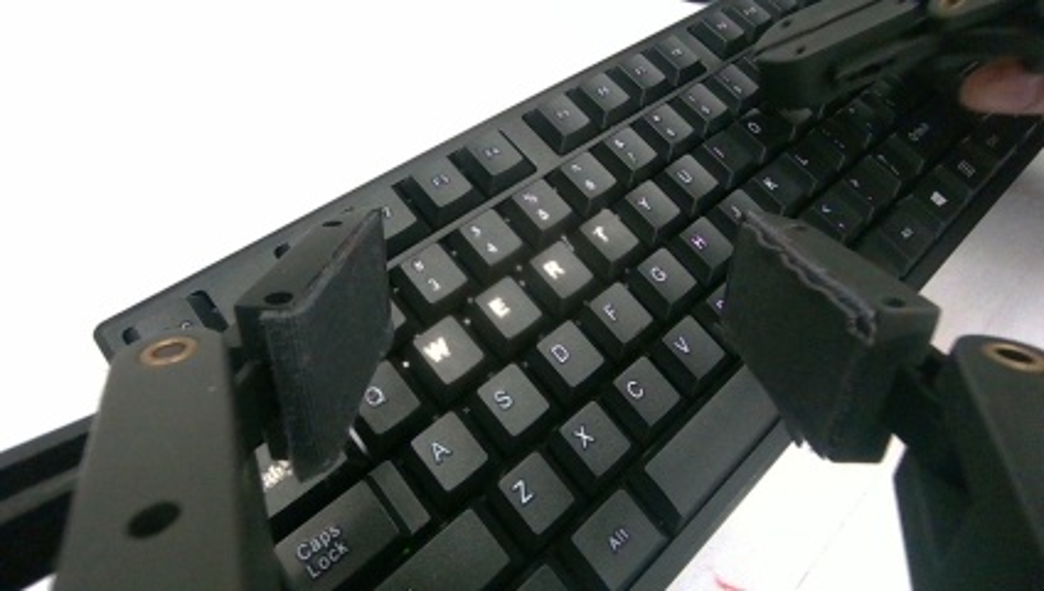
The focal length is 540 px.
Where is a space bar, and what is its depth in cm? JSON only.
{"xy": [680, 478], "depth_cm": 12.6}
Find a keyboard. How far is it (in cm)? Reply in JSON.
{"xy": [570, 434], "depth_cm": 12.5}
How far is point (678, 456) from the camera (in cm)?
12.8
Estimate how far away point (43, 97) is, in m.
0.164
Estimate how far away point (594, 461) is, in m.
0.123
